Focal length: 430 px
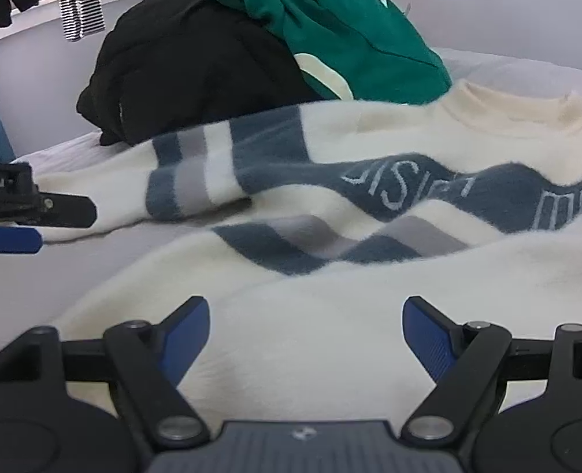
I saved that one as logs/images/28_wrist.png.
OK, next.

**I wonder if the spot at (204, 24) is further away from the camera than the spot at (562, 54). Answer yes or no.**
no

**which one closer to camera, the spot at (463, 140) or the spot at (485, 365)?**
the spot at (485, 365)

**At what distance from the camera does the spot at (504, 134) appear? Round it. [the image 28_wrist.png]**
17 inches

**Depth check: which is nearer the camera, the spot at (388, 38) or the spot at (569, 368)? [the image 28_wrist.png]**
the spot at (569, 368)

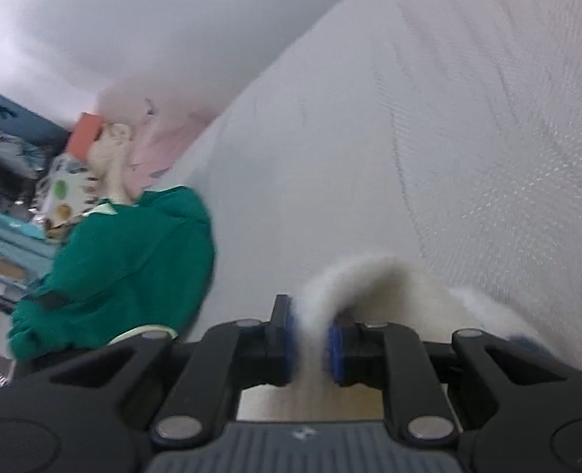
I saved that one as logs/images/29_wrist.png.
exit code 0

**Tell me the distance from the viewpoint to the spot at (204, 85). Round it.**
69 inches

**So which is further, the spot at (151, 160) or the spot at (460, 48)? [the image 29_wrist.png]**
the spot at (151, 160)

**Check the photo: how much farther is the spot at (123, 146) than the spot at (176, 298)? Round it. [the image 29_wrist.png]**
45 inches

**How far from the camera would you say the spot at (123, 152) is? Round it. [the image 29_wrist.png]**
69 inches

